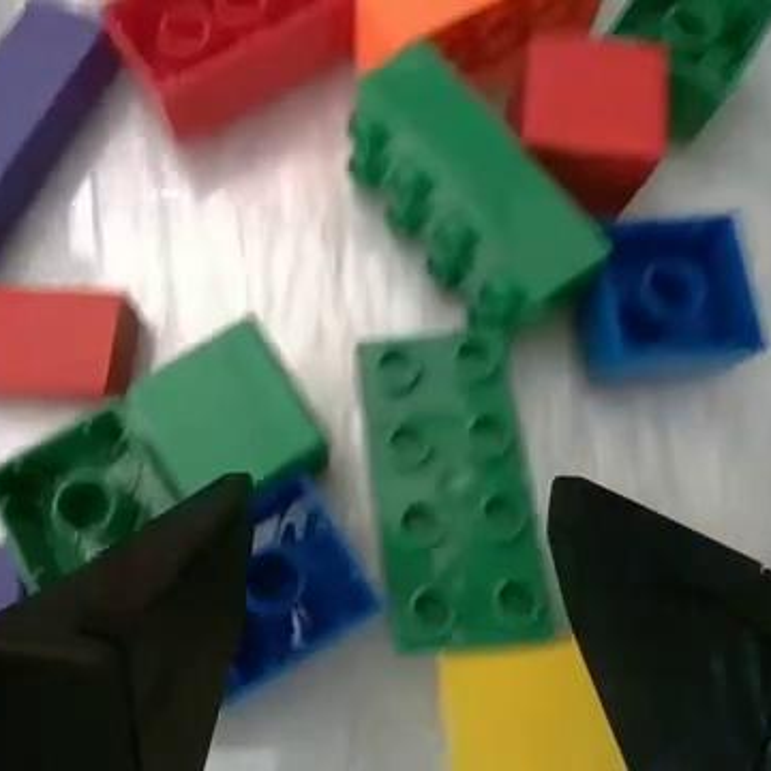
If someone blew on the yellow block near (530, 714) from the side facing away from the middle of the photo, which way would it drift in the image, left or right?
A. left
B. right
A
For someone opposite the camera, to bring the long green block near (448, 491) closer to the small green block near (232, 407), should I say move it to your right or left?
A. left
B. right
B
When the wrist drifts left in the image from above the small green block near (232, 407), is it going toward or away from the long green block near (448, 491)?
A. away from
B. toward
A
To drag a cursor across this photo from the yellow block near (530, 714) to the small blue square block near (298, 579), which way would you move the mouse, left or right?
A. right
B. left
B
